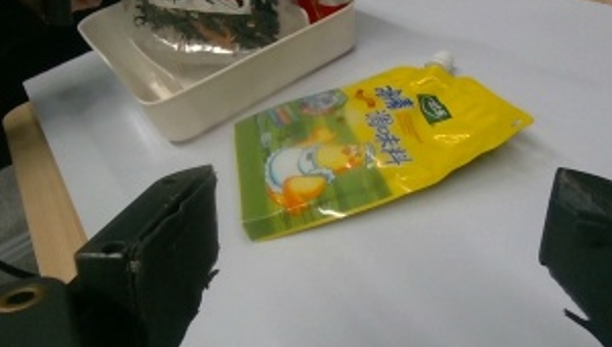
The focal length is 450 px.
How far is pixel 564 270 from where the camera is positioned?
0.271ft

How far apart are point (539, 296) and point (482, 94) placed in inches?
6.48

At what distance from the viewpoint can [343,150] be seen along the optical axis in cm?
31.2

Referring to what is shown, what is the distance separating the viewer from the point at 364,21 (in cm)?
49.1

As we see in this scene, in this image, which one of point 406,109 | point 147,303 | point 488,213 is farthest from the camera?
point 406,109

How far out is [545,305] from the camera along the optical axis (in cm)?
22.0

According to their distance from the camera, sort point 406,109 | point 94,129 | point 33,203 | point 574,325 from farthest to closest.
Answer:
point 94,129
point 33,203
point 406,109
point 574,325

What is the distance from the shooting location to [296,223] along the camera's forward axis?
29.4 cm

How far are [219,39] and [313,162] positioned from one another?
174mm

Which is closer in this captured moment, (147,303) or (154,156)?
(147,303)

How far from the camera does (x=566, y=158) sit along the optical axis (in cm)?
28.5

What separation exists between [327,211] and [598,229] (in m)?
0.220

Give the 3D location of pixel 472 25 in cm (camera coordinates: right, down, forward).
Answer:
(16.8, -14.9, 43.6)

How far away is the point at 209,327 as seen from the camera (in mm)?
262

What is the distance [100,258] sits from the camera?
64mm

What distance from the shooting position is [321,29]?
15.88 inches

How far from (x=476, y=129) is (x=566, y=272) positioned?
241mm

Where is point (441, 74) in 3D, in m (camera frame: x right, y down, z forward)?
(0.113, -0.082, 0.361)

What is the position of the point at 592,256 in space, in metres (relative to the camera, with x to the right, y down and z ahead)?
(0.051, 0.015, 0.075)

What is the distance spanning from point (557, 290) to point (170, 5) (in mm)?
376

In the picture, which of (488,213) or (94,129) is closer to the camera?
(488,213)

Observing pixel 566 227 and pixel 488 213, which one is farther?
pixel 488 213

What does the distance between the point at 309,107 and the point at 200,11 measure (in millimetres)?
136
